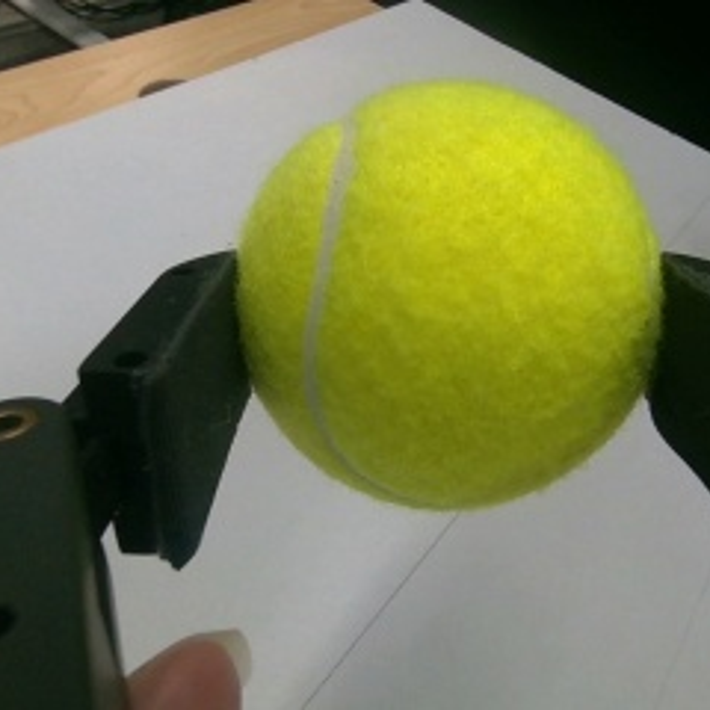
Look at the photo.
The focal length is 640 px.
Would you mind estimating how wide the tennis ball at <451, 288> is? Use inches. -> Maybe 2.5 in.
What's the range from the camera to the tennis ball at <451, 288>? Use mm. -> It's about 83 mm away.
